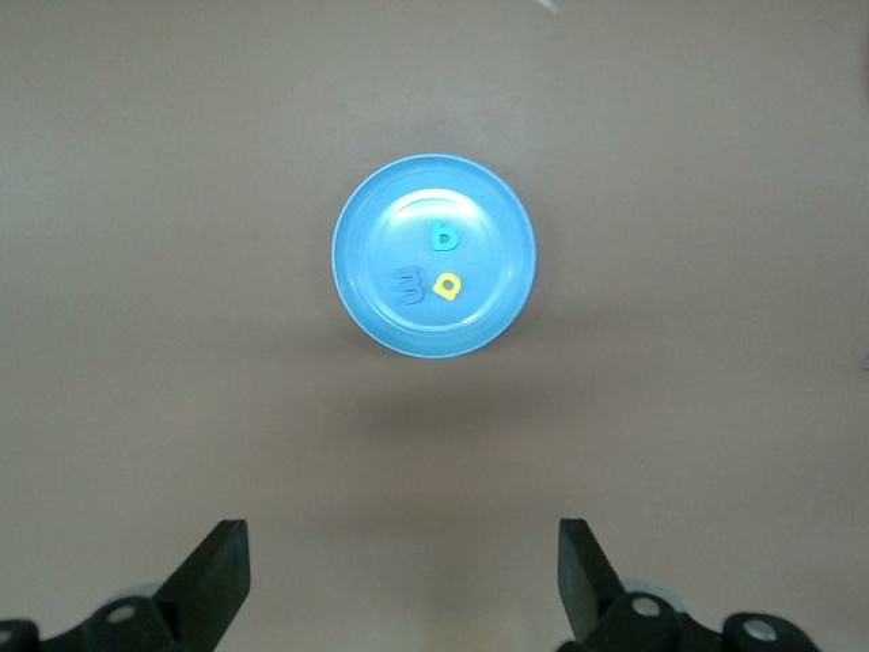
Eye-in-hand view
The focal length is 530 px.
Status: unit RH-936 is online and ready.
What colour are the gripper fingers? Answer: Black
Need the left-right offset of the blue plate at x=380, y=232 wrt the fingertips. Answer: The left/right gap between the gripper fingers and the blue plate at x=380, y=232 measures 4.8 cm to the left.
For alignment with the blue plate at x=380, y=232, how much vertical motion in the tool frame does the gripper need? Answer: In the wrist view, the vertical jog that puts the tool tip in line with the blue plate at x=380, y=232 is 12.8 cm up.
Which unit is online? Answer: RH-936
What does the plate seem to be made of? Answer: Plastic
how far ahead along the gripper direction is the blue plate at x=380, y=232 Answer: Projected onto the approach axis, the distance from the fingertips to the blue plate at x=380, y=232 comes to 37.0 cm.
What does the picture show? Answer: A round blue plate holding three small letter shapes sits on a plain greyish-beige surface, with two black gripper fingers at the bottom edge.
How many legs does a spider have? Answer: A spider has eight legs.
